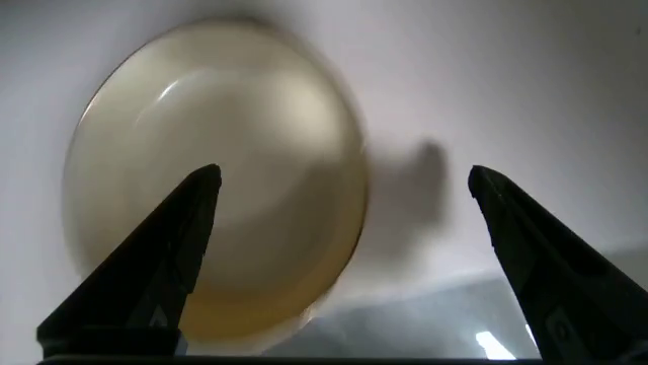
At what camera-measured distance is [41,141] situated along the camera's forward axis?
0.683ft

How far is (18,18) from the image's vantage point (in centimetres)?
23.0

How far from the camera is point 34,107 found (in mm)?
213

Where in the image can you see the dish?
(233,152)

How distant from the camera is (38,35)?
22.3 cm

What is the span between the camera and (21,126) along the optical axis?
0.21 metres

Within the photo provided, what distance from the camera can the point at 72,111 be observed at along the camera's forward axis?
209 mm

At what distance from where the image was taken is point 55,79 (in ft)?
0.70

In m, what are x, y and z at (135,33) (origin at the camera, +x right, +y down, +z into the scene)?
(-0.120, -0.096, 0.210)

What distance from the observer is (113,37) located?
0.21 metres
